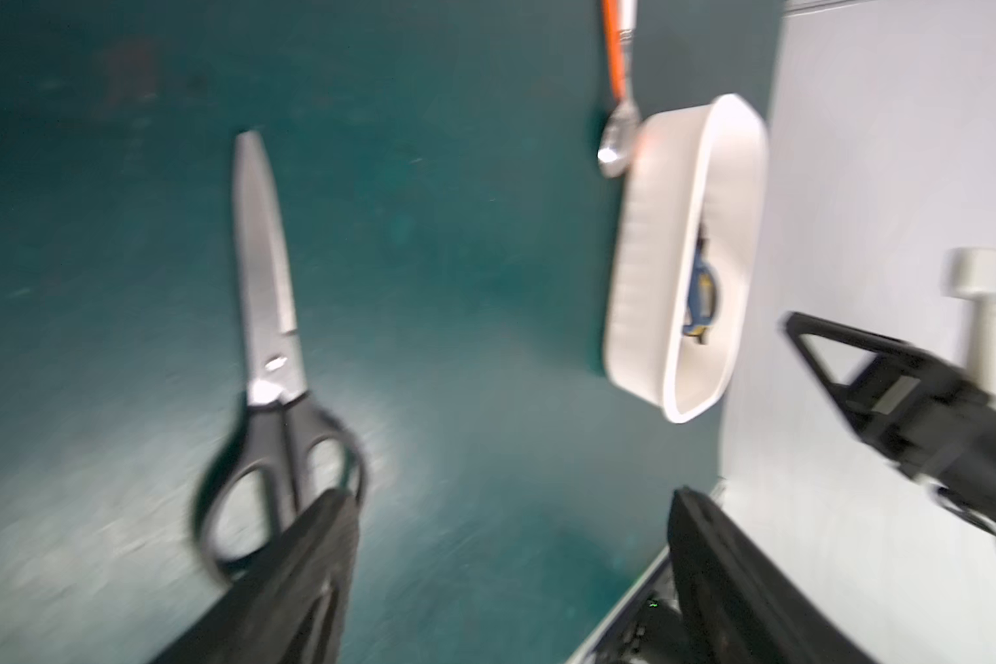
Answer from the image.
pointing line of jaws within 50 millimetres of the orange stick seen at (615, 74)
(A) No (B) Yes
A
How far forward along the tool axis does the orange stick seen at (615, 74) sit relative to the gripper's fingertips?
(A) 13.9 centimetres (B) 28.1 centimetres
B
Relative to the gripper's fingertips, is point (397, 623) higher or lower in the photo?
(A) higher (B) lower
B
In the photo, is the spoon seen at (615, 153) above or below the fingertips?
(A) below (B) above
B
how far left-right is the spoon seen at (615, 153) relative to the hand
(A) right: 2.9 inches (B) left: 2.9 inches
A
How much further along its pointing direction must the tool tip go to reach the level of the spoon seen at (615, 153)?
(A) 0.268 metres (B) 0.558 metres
A
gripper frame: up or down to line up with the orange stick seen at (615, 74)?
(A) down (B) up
B
